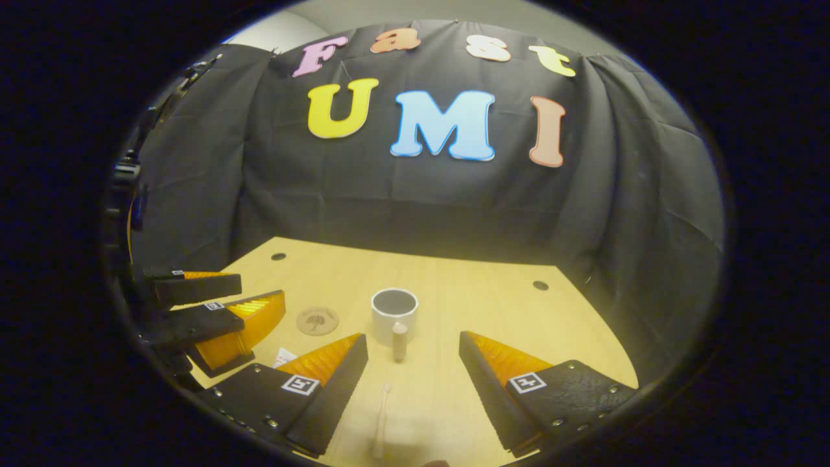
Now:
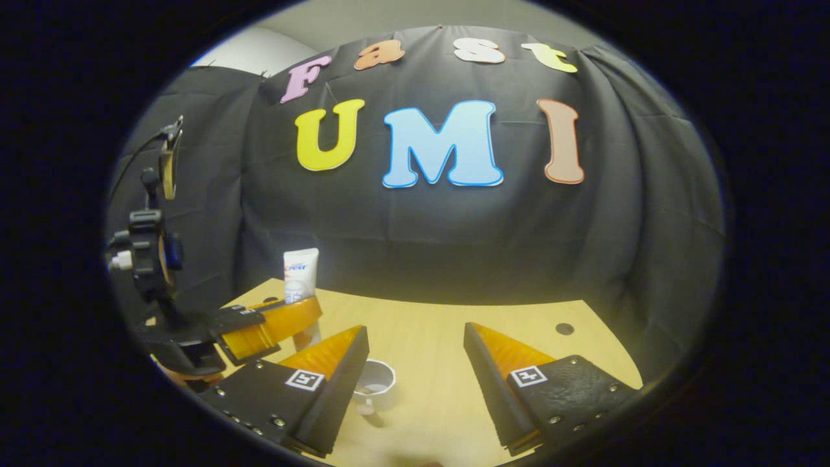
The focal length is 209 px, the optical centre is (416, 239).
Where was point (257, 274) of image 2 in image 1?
[255, 237]
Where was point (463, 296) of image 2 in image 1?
[453, 252]
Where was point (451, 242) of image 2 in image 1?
[446, 205]
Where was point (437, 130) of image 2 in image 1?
[442, 111]
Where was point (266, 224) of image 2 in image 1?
[269, 187]
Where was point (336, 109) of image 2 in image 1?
[350, 85]
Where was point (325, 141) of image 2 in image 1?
[338, 112]
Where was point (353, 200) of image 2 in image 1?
[361, 165]
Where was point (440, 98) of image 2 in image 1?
[448, 85]
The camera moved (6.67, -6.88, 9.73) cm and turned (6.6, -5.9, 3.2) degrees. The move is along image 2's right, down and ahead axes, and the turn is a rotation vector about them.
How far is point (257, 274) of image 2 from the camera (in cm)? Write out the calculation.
Match in image 1: (255, 237)
Lens distortion: too large to triangulate
Depth by eye ≈ 82.3 cm
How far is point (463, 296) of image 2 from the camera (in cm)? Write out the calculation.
Match in image 1: (453, 252)
Lens distortion: too large to triangulate
Depth by eye ≈ 60.5 cm
